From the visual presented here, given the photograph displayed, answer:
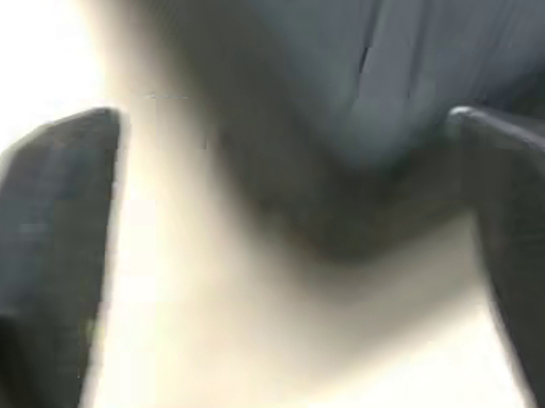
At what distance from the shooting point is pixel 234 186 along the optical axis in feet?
0.581

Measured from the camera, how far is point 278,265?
0.541ft

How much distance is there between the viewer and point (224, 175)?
180 mm

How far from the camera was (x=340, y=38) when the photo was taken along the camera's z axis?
134mm

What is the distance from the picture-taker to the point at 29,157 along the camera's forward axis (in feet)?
0.247

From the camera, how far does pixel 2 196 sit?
0.067 m

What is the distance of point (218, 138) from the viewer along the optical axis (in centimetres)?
17.9
